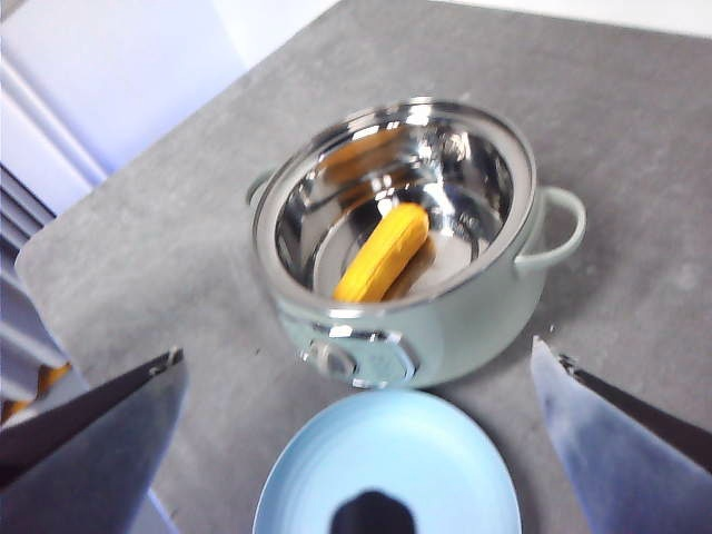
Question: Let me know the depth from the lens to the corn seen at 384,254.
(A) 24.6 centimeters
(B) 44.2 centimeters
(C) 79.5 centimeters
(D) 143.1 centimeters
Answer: (B)

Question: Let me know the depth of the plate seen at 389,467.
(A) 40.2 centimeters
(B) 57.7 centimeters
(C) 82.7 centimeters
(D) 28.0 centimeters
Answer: (A)

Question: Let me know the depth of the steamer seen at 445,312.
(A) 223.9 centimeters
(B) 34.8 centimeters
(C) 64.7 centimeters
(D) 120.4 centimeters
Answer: (B)

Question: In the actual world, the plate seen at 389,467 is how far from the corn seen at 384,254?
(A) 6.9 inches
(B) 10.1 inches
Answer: (A)

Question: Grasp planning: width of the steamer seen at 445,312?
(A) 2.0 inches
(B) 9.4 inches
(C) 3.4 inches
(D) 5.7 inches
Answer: (B)

